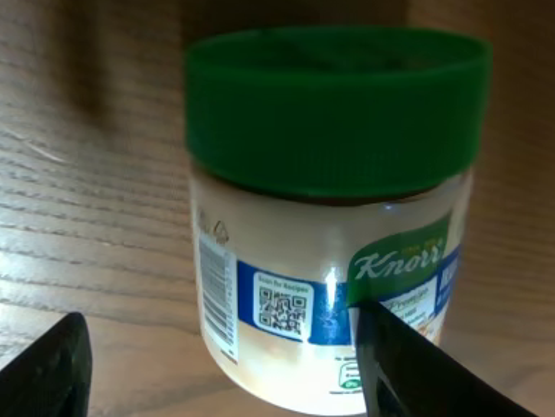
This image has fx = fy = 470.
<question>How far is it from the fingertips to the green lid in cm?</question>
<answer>Approximately 5.3 cm.</answer>
